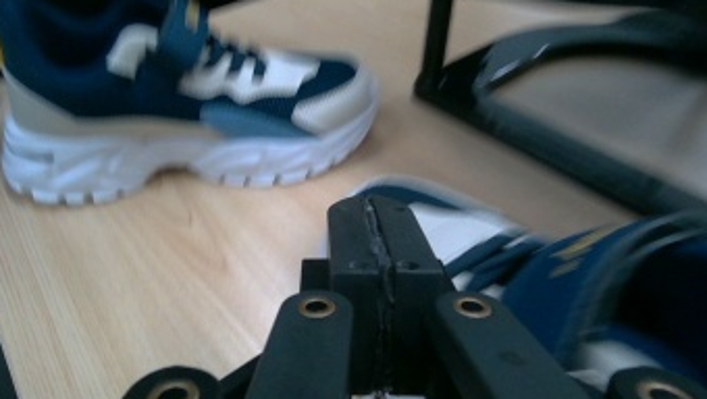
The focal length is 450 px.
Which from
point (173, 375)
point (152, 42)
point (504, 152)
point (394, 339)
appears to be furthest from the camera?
point (504, 152)

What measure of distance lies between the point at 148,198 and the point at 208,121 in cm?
6.2

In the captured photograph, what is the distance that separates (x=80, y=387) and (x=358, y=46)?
1.074ft

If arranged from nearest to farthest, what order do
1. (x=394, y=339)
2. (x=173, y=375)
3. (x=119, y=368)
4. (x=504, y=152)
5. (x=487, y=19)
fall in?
(x=173, y=375) → (x=394, y=339) → (x=119, y=368) → (x=504, y=152) → (x=487, y=19)

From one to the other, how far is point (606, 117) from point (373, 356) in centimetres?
30.4

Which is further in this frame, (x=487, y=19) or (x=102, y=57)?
(x=487, y=19)

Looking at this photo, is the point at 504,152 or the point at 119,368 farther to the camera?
the point at 504,152

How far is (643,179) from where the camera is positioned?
10.01 inches

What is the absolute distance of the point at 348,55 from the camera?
388 mm

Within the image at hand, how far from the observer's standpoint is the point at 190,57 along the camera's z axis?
217 mm

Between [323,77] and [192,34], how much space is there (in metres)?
0.077

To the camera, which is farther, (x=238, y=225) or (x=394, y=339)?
(x=238, y=225)

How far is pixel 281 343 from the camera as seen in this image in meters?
0.061

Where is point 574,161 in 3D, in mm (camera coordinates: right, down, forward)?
(127, -22, 268)

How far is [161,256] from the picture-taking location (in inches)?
8.96

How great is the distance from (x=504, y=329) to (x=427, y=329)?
0.013 meters

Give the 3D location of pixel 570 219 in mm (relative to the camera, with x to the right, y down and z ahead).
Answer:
(116, 11, 248)

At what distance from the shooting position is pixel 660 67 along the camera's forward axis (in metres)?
0.364

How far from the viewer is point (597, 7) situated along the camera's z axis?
0.217 m

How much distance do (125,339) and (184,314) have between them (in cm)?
2.7

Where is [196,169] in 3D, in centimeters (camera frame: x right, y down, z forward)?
(-9.4, -1.8, 26.6)

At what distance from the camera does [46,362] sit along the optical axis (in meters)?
0.185

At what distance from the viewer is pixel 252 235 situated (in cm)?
23.8
